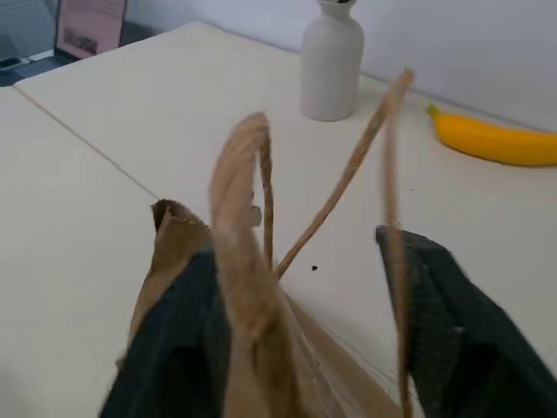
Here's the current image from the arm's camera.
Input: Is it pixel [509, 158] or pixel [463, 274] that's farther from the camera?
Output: pixel [509, 158]
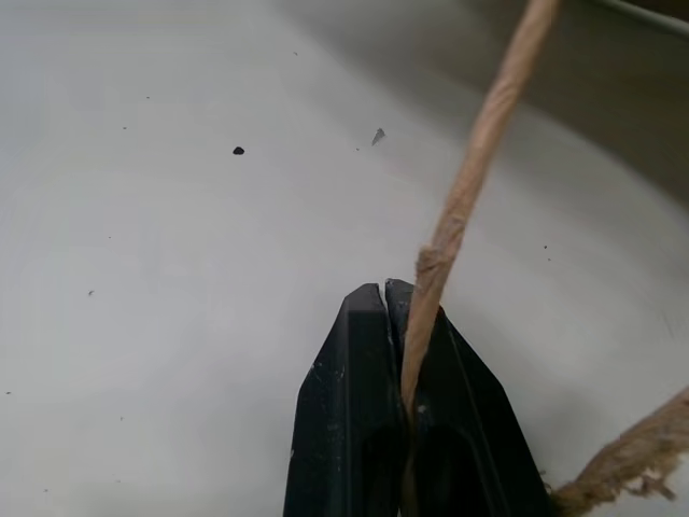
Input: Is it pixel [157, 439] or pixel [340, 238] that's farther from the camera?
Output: pixel [340, 238]
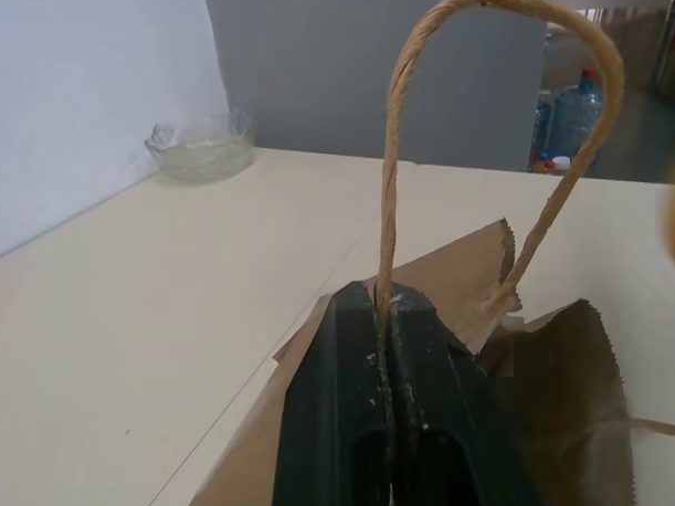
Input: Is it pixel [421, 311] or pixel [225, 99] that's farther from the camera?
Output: pixel [225, 99]
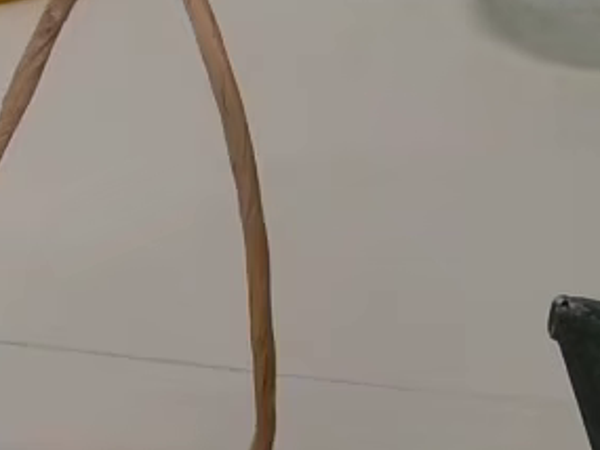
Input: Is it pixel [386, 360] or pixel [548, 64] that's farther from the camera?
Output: pixel [548, 64]
